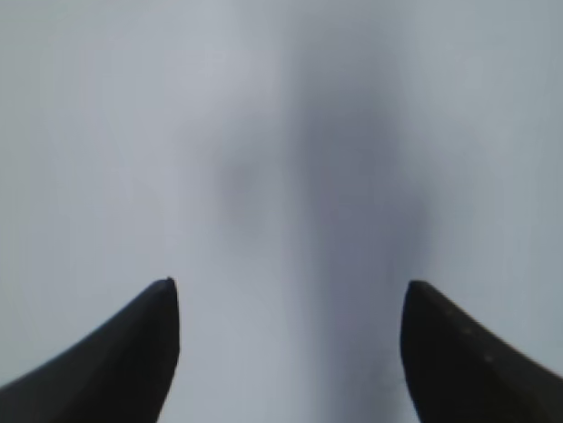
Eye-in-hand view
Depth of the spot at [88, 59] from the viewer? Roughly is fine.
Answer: 0.22 metres.
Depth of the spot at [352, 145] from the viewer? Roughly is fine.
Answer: 0.23 metres.
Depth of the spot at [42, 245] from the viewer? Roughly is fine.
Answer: 0.26 metres.
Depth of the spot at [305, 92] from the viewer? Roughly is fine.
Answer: 0.22 metres.
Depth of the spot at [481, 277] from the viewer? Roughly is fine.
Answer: 0.26 metres.
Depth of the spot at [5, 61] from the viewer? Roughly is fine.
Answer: 0.22 metres.
